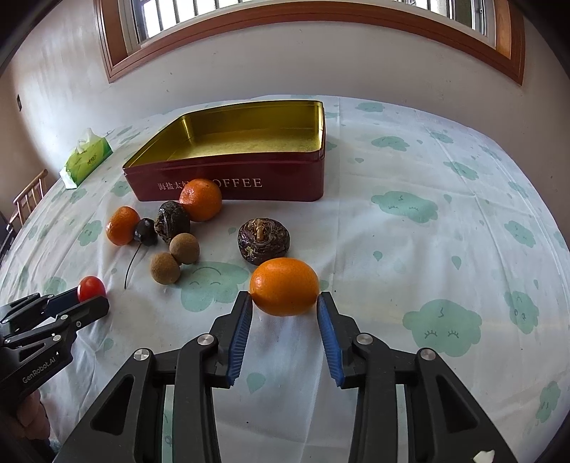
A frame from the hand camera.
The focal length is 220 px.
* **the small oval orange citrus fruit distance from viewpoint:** 11.2cm
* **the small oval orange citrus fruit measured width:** 4.0cm
